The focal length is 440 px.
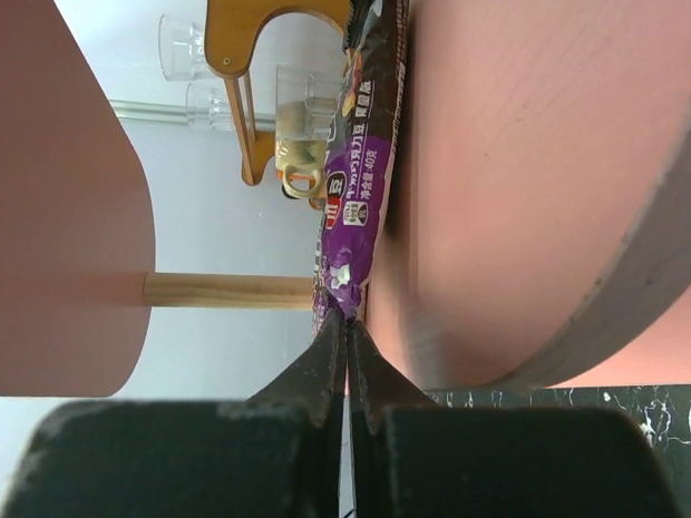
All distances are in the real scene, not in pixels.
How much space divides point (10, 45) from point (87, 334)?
0.152 metres

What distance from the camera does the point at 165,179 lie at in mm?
873

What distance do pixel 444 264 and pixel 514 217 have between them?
3.5 centimetres

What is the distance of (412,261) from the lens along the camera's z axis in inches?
5.59

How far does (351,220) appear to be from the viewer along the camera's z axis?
14.3 centimetres

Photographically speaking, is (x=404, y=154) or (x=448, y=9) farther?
(x=404, y=154)

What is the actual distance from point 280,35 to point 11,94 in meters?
0.513

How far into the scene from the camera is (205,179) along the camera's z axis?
884 millimetres

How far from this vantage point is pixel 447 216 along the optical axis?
116 millimetres

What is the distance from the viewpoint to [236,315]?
35.20 inches

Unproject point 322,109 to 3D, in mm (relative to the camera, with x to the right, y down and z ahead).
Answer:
(-25, -163, 480)

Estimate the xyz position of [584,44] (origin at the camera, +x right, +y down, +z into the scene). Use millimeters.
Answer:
(36, -32, 64)

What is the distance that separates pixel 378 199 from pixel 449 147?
0.117ft

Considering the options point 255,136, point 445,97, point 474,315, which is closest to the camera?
point 474,315

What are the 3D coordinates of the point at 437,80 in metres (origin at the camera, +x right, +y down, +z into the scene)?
(0.026, -0.051, 0.125)

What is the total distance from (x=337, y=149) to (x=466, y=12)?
59 mm

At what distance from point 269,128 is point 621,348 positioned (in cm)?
88.0

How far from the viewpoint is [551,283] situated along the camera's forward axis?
0.233 feet

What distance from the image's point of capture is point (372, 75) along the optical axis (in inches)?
5.76

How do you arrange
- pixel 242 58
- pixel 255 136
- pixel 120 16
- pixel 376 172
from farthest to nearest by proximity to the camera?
1. pixel 255 136
2. pixel 120 16
3. pixel 242 58
4. pixel 376 172

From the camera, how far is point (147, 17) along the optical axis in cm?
58.3

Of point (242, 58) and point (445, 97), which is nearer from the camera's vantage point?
point (445, 97)

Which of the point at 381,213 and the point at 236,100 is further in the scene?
the point at 236,100
